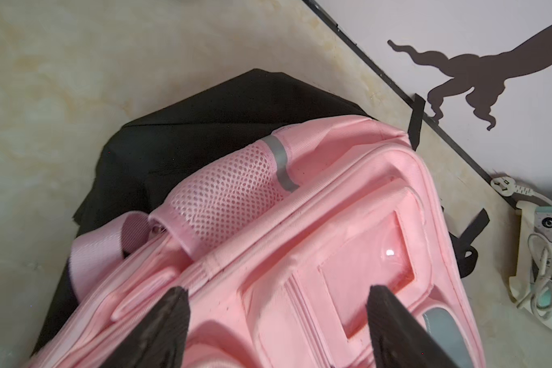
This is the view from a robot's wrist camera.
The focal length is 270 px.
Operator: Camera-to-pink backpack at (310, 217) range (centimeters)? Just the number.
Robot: 17.6
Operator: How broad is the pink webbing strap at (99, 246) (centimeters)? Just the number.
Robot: 2.5
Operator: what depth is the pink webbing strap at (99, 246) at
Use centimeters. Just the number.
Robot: 15.5
